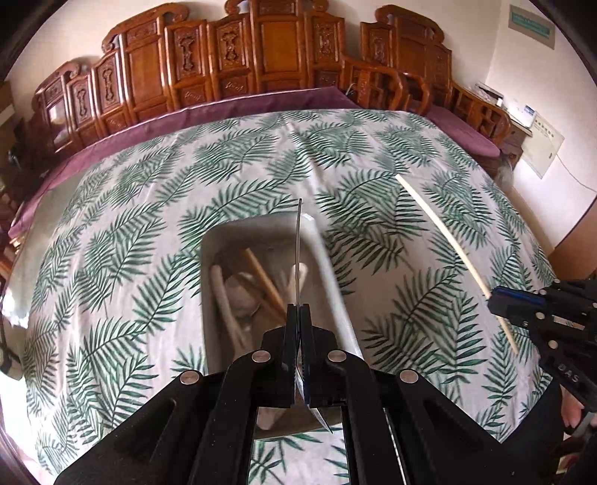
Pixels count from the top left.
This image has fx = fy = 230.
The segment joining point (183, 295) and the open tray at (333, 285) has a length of 175 mm.
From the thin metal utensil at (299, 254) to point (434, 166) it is 391 mm.
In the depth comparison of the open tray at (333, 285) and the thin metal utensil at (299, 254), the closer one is the open tray.
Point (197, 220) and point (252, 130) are 286 mm apart.
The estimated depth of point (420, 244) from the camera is 297 mm.
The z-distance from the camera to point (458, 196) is 366 mm.
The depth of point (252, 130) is 469 mm.
